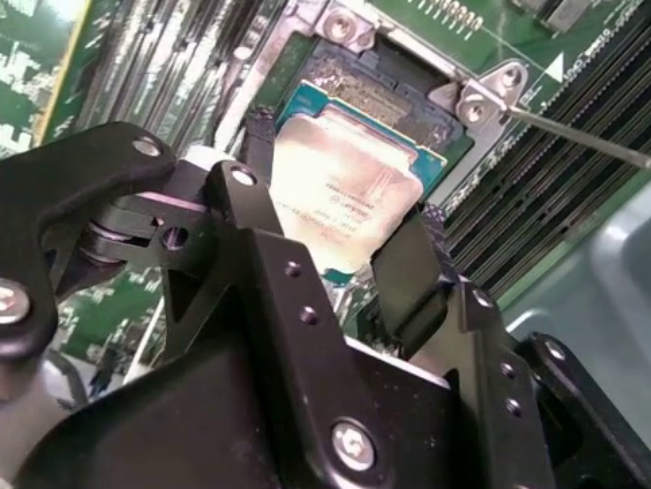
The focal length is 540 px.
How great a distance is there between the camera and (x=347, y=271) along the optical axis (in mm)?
164

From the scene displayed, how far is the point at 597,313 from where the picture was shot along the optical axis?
178mm

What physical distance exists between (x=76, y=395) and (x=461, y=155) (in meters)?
0.17

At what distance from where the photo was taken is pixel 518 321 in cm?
20.6

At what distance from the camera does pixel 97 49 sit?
13.5 centimetres

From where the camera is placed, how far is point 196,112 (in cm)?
15.9

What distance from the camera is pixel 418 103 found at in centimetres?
15.7

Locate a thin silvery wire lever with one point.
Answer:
(617,151)

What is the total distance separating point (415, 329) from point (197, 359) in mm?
69

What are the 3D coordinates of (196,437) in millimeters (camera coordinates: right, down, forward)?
(-15, 22, 61)

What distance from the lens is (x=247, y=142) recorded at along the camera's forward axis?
0.416 ft

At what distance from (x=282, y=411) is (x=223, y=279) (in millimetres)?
31

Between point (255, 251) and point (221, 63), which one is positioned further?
point (221, 63)

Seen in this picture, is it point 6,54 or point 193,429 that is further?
point 6,54

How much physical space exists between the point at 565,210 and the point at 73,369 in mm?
194

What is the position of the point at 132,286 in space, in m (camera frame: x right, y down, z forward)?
(-0.075, 0.016, 0.203)

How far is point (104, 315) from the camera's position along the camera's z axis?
213 millimetres

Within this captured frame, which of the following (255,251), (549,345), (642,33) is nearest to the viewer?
(255,251)
